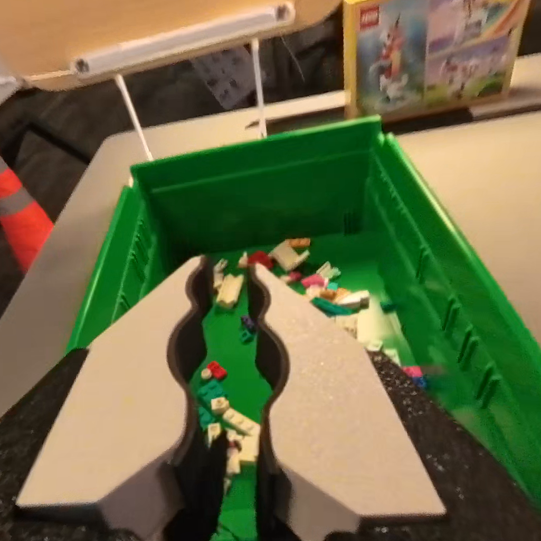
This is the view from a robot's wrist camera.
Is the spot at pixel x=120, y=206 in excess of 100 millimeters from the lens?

yes

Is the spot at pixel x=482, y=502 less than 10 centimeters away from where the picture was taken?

yes

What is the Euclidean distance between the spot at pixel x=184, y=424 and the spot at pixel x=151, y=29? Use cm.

That's roughly 43.6 centimeters.

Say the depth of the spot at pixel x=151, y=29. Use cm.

I'd estimate 41.5 centimeters.

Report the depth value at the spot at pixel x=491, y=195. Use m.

I'd say 0.442 meters.

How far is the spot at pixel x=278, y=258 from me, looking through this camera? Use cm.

Approximately 38.7 centimeters.

